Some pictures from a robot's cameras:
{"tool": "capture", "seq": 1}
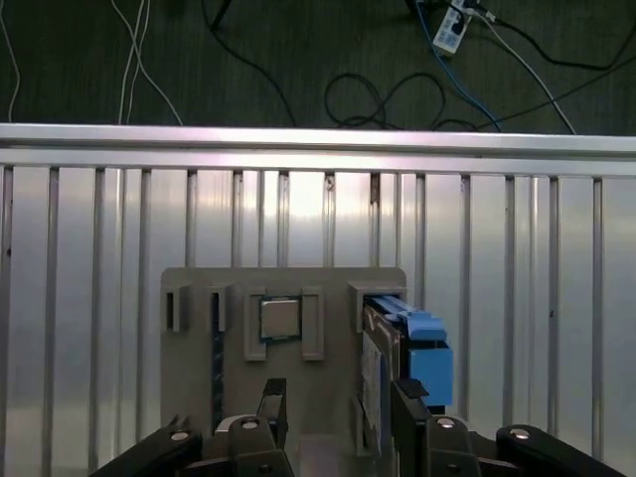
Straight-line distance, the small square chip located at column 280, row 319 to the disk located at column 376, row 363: 10.8 centimeters.
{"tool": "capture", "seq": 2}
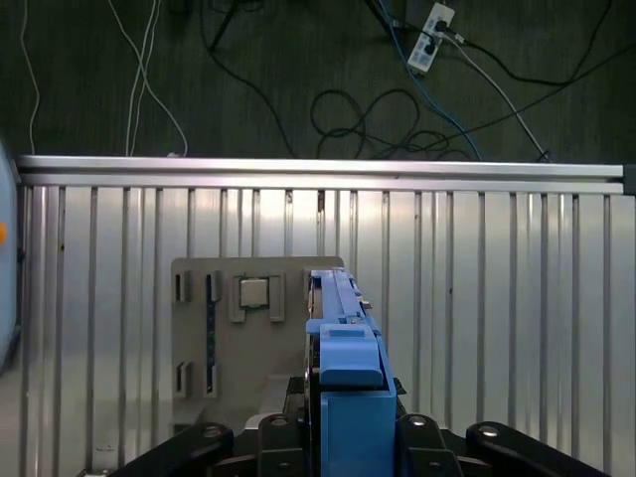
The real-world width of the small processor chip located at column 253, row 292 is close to 3.2 centimeters.
